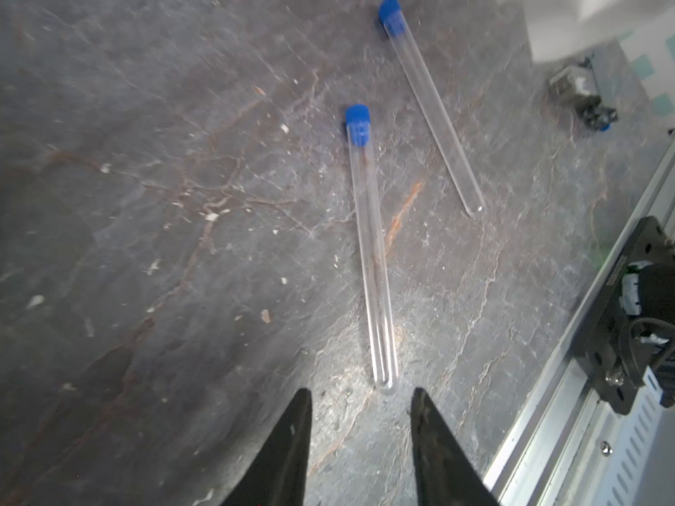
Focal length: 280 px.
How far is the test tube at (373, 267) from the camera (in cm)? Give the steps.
Actual span ~ 16.1 cm
Edges: (357, 105), (387, 393)
Span in the image = sqrt((387 - 357)**2 + (393 - 105)**2) = 290 px
Depth = focal length * actual span / span in the image = 280 * 16.1 / 290 = 15.5 cm
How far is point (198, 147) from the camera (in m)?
0.145
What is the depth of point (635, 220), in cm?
30.4
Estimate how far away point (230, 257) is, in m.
0.142
